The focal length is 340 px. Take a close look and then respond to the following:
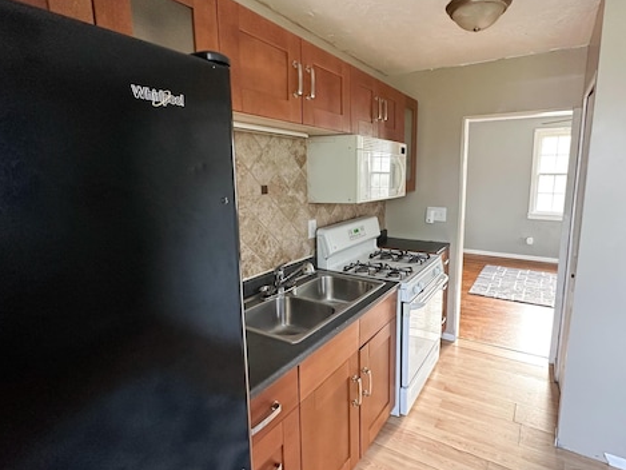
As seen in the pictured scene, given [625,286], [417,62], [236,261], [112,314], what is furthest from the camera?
[417,62]

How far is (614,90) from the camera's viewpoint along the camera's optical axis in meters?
1.42

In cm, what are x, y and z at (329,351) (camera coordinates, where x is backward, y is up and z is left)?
(-145, -48, -8)

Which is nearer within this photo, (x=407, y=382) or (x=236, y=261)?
(x=236, y=261)

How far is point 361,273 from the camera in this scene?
7.30 feet

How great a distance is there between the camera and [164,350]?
0.69 metres

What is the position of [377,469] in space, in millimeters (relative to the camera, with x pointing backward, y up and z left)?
(-1816, -1234, -353)

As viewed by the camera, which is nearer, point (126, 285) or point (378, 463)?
point (126, 285)

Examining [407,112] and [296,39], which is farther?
[407,112]

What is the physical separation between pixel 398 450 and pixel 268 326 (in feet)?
3.39

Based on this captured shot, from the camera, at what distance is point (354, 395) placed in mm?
1669

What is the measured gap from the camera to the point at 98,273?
1.93 feet

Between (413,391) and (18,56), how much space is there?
2392 mm

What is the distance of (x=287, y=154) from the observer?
2.10 meters

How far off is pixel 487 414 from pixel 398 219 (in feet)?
5.61

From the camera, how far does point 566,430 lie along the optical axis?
178cm

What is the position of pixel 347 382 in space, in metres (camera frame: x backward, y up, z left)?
(-1.61, -0.68, -0.18)

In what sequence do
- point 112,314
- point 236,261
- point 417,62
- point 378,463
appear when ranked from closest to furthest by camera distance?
point 112,314 < point 236,261 < point 378,463 < point 417,62

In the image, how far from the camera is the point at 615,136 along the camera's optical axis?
1442 millimetres

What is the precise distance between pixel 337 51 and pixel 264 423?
90.2 inches

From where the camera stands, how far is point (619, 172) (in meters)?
1.45

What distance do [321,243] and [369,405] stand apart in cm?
100

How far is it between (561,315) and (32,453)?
9.57 feet
